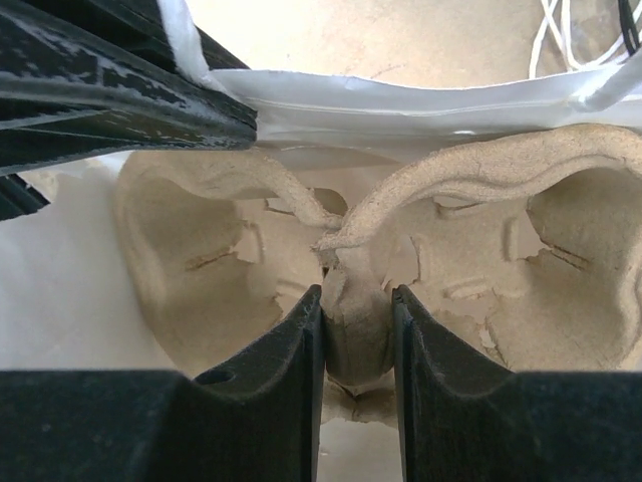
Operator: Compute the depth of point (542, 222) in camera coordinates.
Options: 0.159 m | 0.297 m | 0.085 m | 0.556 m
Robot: 0.159 m
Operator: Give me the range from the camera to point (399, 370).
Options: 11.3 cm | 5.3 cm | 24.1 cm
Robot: 11.3 cm
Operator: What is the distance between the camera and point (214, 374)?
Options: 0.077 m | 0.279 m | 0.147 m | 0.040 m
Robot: 0.077 m
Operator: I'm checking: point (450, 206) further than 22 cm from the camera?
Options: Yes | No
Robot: No
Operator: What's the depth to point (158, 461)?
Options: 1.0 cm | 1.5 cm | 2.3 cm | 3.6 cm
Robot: 3.6 cm
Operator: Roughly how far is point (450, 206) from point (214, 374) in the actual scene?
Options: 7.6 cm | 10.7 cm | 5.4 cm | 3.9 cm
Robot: 10.7 cm
